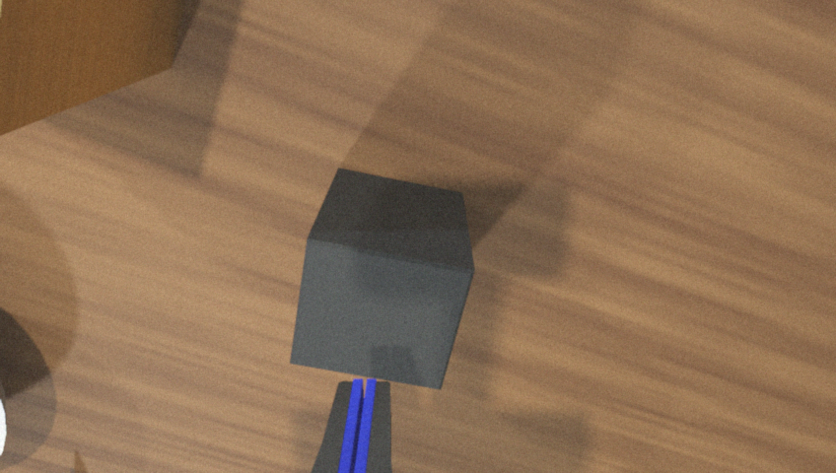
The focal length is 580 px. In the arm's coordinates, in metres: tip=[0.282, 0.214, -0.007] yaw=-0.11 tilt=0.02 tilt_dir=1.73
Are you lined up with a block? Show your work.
Block: pixel (383, 280)
Spot straight below the gripper: (378, 308)
Gap right in the image ≈ 0.001 m
Gap up in the image ≈ 0.007 m
Image right, in the arm's axes = (cos(yaw), sin(yaw)) = (cos(-0.11), sin(-0.11)) = (0.994, -0.110)
Image up, in the arm's axes = (-sin(yaw), cos(yaw)) = (0.110, 0.994)
Move = gap right × image right + gap up × image up = 0.001 × (0.994, -0.110) + 0.007 × (0.110, 0.994) = (0.002, 0.007) m
Goal = tip + move = (0.282, 0.214) + (0.002, 0.007) = (0.284, 0.221) m
Distance to move = √(0.002² + 0.007²) = 0.007 m
Lined up (within 0.02 m)? 0.007 < 0.02, so yes
